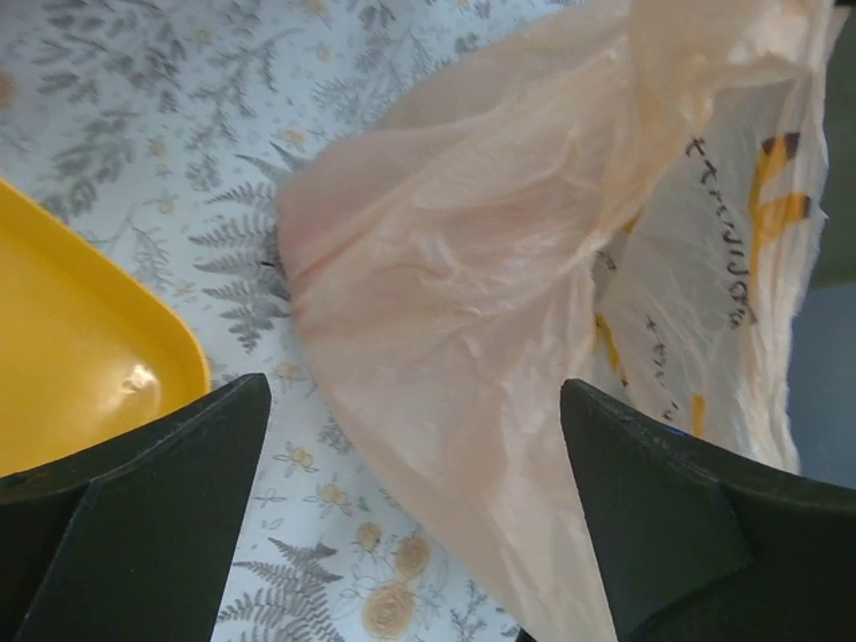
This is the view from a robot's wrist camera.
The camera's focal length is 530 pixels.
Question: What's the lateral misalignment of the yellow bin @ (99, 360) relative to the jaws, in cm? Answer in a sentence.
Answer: The side-to-side move that centers the gripper on the yellow bin @ (99, 360) is 20 centimeters left.

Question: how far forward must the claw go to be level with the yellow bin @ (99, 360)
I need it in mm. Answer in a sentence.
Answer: The gripper's remaining advance to be level with the yellow bin @ (99, 360) is 110 millimeters.

